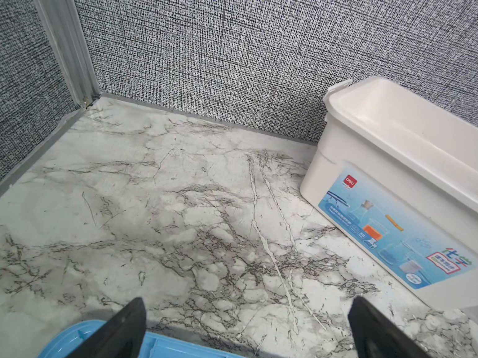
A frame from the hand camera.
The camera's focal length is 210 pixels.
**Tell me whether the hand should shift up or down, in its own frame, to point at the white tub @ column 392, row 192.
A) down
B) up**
A) down

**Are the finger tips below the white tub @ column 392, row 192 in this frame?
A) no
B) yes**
B) yes

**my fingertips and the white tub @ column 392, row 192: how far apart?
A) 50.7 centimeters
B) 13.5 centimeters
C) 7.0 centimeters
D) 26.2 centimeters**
D) 26.2 centimeters

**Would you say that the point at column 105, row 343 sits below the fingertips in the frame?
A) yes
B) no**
A) yes

